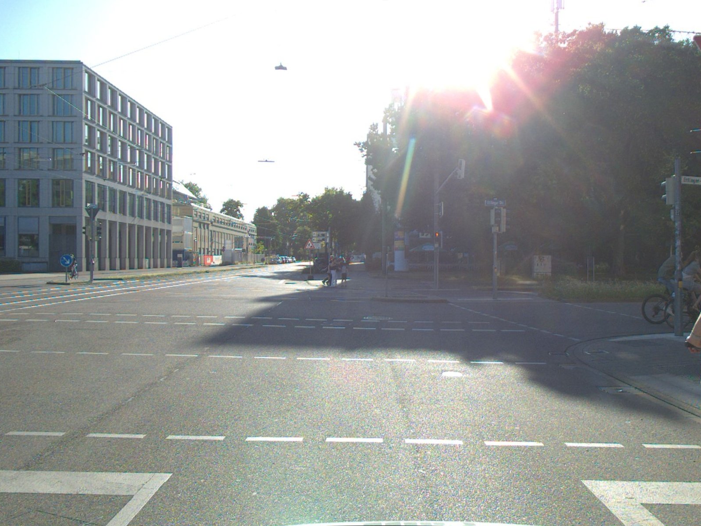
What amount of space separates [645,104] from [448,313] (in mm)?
27657

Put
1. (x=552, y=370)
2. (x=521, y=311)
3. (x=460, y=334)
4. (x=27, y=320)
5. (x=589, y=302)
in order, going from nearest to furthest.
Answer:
(x=552, y=370), (x=460, y=334), (x=27, y=320), (x=521, y=311), (x=589, y=302)

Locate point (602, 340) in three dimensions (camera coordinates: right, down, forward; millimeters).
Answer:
(5075, 1489, 14043)

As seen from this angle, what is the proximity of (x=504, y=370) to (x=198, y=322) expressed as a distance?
872cm

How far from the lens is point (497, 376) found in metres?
9.86

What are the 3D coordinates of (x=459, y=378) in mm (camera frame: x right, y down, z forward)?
(1500, 1507, 9654)

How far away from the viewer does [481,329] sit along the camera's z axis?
53.1ft

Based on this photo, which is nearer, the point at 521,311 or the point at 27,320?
the point at 27,320

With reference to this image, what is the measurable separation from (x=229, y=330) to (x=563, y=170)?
30.8 m

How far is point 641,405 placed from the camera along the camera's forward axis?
7.88 meters

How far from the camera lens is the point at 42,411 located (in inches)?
287

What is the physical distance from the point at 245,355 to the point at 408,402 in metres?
4.33

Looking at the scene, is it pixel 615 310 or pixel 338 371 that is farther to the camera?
pixel 615 310

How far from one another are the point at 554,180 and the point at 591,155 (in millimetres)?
2733

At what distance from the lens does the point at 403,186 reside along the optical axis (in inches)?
1819

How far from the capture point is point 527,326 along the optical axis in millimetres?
17018

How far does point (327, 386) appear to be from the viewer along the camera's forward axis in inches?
351

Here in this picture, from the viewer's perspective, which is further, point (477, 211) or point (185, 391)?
point (477, 211)

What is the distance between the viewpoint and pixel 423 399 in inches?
318

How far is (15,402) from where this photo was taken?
7.67 meters

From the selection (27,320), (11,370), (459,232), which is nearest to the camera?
(11,370)

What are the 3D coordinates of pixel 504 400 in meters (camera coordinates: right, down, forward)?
(1.79, 1.52, 8.15)

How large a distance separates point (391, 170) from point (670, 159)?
17437mm
